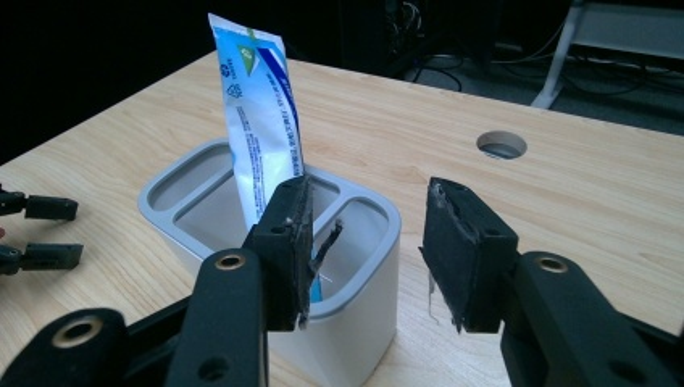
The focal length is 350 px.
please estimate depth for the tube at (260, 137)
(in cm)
18.4

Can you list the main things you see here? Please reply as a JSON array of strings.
["black gripper jaws", "light holder with compartments", "blue and white tube", "wooden table with a round hole", "black gripper fingers at the left edge", "cables in the background"]

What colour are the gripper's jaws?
black

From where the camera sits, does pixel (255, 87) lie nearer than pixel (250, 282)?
No

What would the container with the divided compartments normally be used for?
holding toiletries or small items

